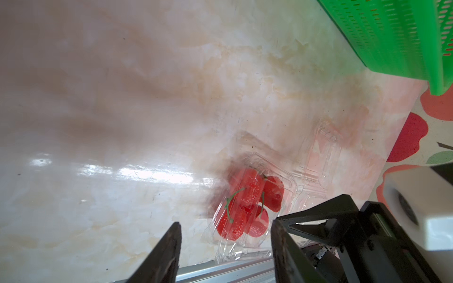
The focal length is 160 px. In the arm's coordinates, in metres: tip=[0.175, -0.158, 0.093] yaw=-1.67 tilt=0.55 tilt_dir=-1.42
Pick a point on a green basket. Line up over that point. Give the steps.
Green basket: at (398, 34)
Spot straight below the gripper: (182, 167)
Gap right in the image ≈ 0.235 m
Gap up in the image ≈ 0.123 m
Image right, in the arm's axes = (cos(yaw), sin(yaw)) = (cos(-1.67), sin(-1.67)) = (-0.099, -0.995)
Image up, in the arm's axes = (-sin(yaw), cos(yaw)) = (0.995, -0.099)
Move = gap right × image right + gap up × image up = 0.235 × (-0.099, -0.995) + 0.123 × (0.995, -0.099) = (0.099, -0.246) m
Target = tip + move = (0.175, -0.158) + (0.099, -0.246) = (0.274, -0.404) m
Distance to move = √(0.099² + (-0.246)²) = 0.265 m
Lined up to begin with (within 0.02 m)? 0.265 ≥ 0.02, so no
